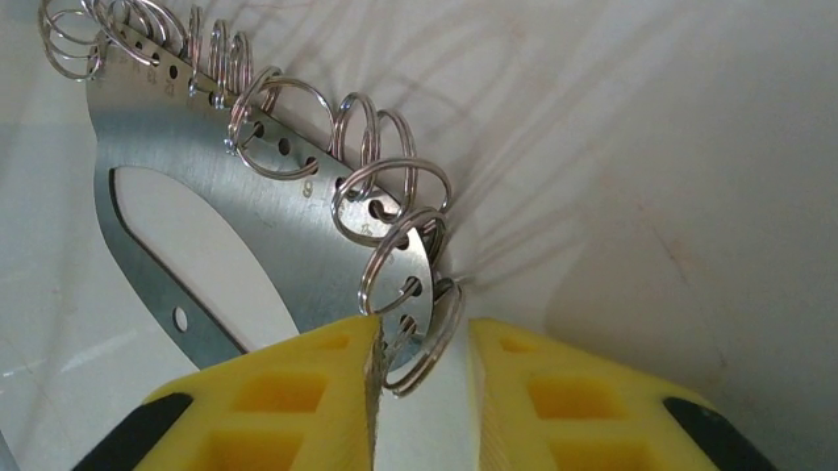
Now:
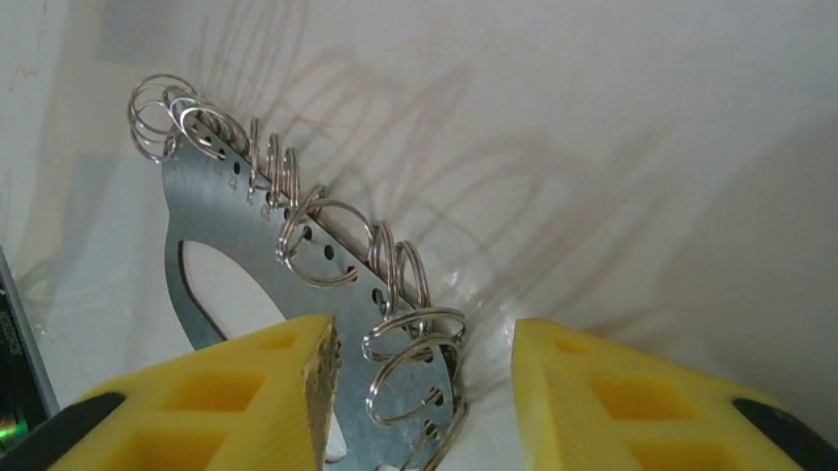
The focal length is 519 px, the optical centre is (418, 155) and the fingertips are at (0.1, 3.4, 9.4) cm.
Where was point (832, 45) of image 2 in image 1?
out of view
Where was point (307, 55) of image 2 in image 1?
out of view
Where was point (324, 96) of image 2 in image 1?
out of view
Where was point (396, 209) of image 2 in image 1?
[361, 87]
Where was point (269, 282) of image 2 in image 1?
[217, 196]
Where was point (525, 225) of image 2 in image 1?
[512, 79]
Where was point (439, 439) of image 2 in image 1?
[422, 335]
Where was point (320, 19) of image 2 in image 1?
out of view
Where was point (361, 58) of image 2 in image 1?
out of view
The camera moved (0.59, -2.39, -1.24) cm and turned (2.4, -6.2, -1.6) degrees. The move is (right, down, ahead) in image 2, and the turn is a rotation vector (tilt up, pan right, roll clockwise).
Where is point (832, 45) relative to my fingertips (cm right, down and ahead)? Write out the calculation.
Same point in image 1: out of view, so can't triangulate
Estimated depth ≈ 7.4 cm
Right of the camera = (x − centre x) × depth / focal length = (832 − 418) × 7.4 / 519 = 5.9 cm
Down from the camera = (y − centre y) × depth / focal length = (45 − 155) × 7.4 / 519 = -1.6 cm
Offset = (right, down, depth) − fingertips = (5.9, -1.6, 7.4) − (0.1, 3.4, 9.4) = (5.8, -5.0, -2.0) cm
Would the fingertips close on that exact spot? no
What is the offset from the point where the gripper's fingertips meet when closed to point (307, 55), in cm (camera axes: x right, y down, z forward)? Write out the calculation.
Same point in image 1: out of view, so can't triangulate
Estimated depth ≈ 15.1 cm
Right of the camera = (x − centre x) × depth / focal length = (307 − 418) × 15.1 / 519 = -3.2 cm
Down from the camera = (y − centre y) × depth / focal length = (55 − 155) × 15.1 / 519 = -2.9 cm
Offset = (right, down, depth) − fingertips = (-3.2, -2.9, 15.1) − (0.1, 3.4, 9.4) = (-3.3, -6.3, 5.7) cm
Would the fingertips close on that exact spot? no
